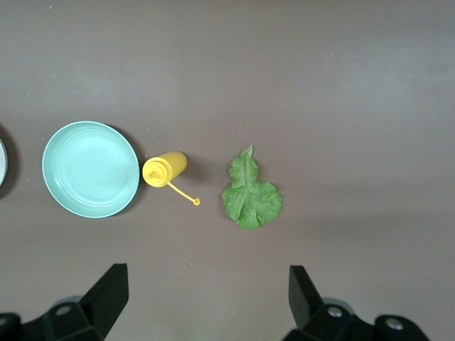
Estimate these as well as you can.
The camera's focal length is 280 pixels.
**Would a block dropped immediately to the image-right of the yellow squeeze bottle located at column 161, row 168 crowd the space between the yellow squeeze bottle located at column 161, row 168 and the green lettuce leaf? Format: JSON**
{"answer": "yes"}

**If a tag for the gripper must sit beside it facing away from the green lettuce leaf, should it go on the gripper's right or left side? Format: JSON**
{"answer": "left"}

